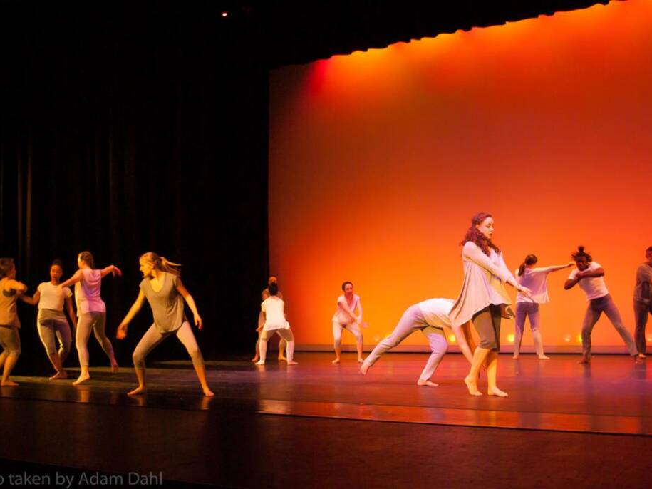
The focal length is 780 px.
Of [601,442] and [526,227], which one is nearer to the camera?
[601,442]

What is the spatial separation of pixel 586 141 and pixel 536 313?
11.1 ft

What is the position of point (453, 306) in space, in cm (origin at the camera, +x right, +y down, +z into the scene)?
(124, 61, 758)

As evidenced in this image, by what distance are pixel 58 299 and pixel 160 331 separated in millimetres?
2937

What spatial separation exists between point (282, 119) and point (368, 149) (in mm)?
2147

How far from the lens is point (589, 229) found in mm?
13369

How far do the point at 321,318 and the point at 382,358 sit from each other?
99.5 inches

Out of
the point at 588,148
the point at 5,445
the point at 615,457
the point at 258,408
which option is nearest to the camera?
the point at 615,457

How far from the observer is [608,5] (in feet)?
43.5

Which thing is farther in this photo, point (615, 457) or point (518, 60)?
point (518, 60)

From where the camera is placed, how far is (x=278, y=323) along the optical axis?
40.0ft

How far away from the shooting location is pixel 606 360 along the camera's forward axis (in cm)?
1172

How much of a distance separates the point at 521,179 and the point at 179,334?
26.3 ft

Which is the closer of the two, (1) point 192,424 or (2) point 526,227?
(1) point 192,424

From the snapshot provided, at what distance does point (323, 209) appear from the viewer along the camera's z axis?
15.8 metres

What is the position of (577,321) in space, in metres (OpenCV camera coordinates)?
(4.32, 1.32, 13.43)

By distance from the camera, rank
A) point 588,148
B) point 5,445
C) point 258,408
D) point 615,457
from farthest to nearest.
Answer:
point 588,148, point 258,408, point 5,445, point 615,457

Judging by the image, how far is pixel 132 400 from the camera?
755 centimetres

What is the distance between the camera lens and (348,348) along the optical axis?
15.4 meters

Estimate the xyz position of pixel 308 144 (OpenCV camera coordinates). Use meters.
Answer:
(-0.35, -2.05, 15.95)

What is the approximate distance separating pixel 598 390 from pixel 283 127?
10.0m

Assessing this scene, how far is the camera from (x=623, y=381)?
8582 mm

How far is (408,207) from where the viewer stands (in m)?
14.8
